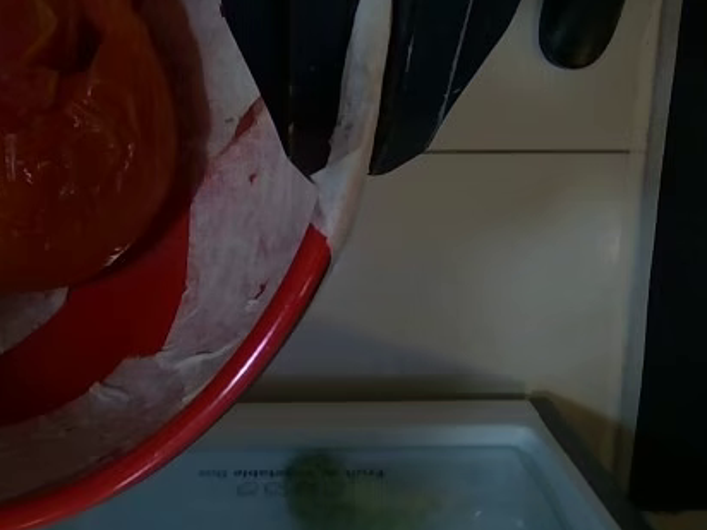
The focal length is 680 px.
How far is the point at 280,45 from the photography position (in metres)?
0.073

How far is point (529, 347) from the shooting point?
2.387 ft

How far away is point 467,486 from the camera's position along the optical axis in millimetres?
610

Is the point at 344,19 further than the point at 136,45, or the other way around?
the point at 136,45

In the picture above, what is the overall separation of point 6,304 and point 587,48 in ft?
1.917

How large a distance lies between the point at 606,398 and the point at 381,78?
0.744 m

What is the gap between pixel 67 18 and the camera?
0.573ft

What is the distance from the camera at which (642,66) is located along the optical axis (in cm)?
66.3

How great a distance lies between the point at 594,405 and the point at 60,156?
0.695 meters

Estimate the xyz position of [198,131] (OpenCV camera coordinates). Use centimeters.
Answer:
(-4.4, -3.8, 18.8)

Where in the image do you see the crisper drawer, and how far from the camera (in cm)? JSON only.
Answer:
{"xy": [309, 529], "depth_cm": 54.1}

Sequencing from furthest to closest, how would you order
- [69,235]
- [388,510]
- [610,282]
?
1. [610,282]
2. [388,510]
3. [69,235]

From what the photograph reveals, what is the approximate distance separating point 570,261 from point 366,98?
26.27 inches

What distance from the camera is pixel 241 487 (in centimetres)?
58.9

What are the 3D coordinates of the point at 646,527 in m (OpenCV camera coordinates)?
(0.212, 0.191, 0.518)

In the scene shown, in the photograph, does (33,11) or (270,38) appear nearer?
(270,38)

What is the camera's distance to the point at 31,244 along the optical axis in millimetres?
167

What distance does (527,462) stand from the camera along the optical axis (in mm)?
641
